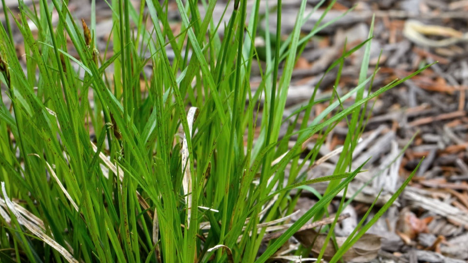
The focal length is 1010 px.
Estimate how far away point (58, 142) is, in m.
0.387
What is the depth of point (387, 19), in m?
0.665
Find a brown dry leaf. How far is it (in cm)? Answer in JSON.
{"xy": [350, 255], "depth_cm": 46.4}
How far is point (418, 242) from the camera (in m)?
0.497
